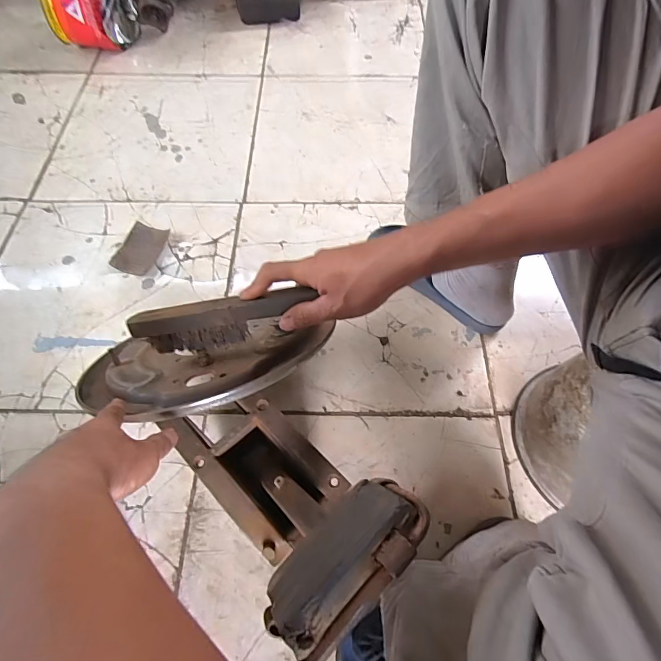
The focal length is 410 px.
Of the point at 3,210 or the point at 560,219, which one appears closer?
the point at 560,219

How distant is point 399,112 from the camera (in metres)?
0.89

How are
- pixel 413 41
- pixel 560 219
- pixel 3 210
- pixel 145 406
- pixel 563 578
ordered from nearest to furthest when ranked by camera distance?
pixel 563 578 → pixel 560 219 → pixel 145 406 → pixel 3 210 → pixel 413 41

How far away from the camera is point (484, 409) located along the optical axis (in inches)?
22.44

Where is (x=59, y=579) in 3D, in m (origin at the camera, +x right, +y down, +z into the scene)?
(-0.100, 0.092, 0.150)

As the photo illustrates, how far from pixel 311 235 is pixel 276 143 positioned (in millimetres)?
263

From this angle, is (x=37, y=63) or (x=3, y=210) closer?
(x=3, y=210)

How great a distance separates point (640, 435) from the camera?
252 millimetres

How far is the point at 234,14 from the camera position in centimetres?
108.7

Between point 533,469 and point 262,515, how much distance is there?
1.167 ft

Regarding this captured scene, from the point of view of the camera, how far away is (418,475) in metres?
0.52

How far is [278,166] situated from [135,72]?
464 mm

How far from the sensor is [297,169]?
80.9 cm

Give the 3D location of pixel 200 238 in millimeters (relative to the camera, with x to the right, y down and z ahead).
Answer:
(-229, -163, 713)

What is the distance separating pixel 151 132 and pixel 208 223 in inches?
11.52

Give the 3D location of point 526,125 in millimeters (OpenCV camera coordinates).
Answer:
(168, -176, 349)

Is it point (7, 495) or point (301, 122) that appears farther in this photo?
point (301, 122)

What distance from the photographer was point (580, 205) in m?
0.29

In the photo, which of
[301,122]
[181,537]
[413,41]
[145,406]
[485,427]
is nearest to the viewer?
[145,406]

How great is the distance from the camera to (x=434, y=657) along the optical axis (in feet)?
0.75

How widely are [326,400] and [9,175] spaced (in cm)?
74.9

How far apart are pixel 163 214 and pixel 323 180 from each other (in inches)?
12.00

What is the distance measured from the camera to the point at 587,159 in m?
0.29
